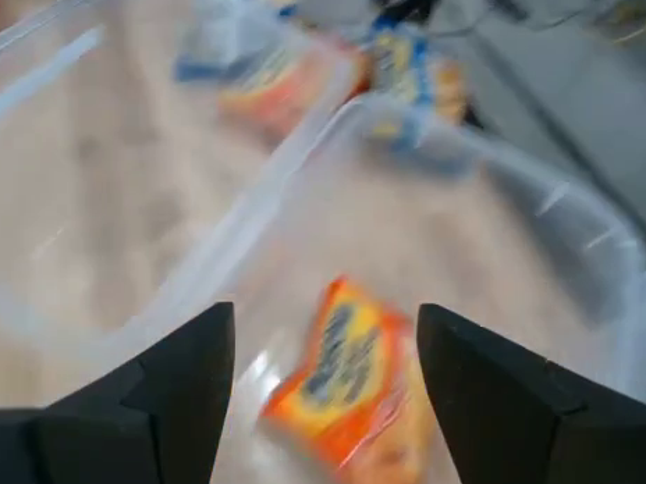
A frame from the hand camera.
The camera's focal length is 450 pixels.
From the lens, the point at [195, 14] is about 51.7 centimeters away.
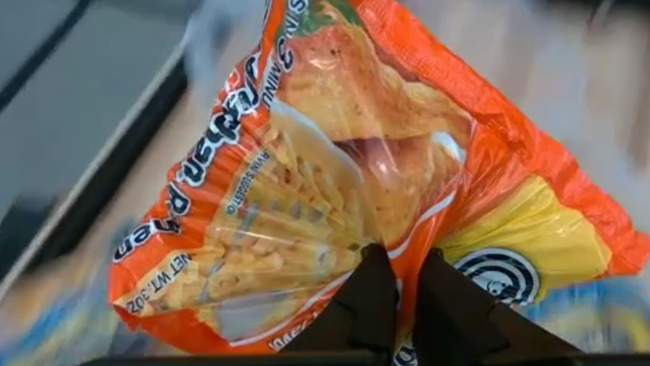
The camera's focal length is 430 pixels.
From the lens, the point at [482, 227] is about 10.5 centimeters away.
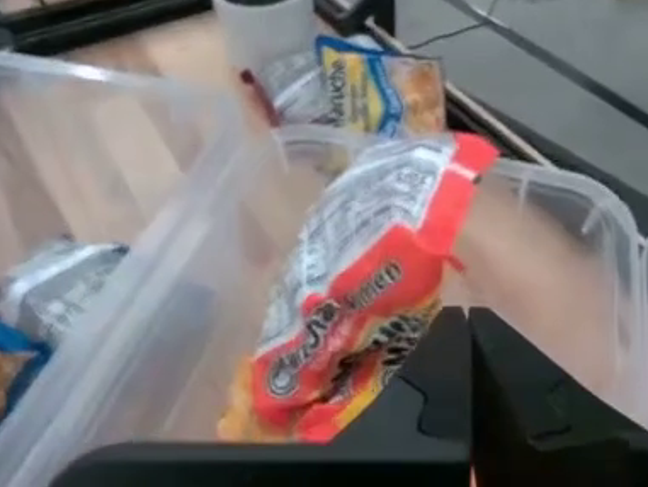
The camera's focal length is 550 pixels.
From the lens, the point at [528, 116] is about 188.0 centimeters away.
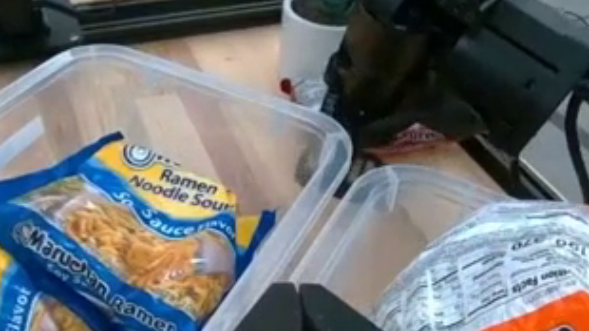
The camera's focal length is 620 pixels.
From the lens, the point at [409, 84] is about 37.8 centimeters away.
